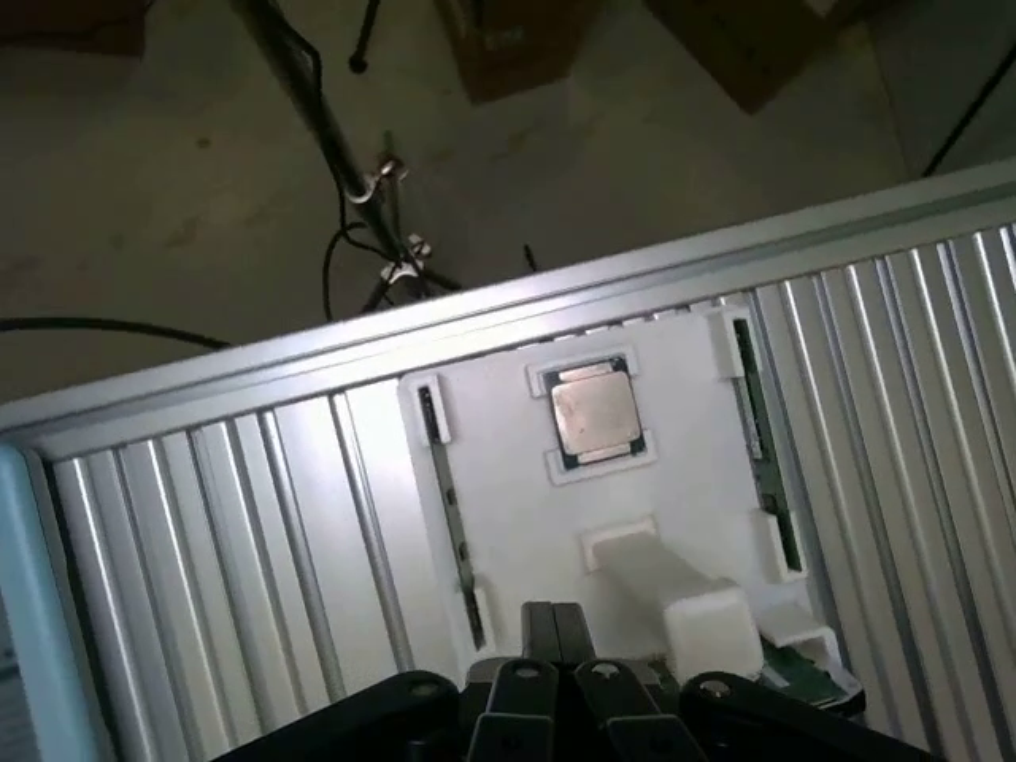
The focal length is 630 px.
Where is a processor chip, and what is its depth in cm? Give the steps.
Pixel: (591, 396)
Endpoints: (584, 366), (605, 459)
Span in pixels = sqrt((605 - 584)**2 + (459 - 366)**2) = 95 px
Physical span ~ 5.0 cm
Depth = focal length * physical span / span in pixels = 630 * 5.0 / 95 = 33.2 cm
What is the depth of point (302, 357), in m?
0.34
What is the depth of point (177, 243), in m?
1.18
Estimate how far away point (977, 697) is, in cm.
35.5
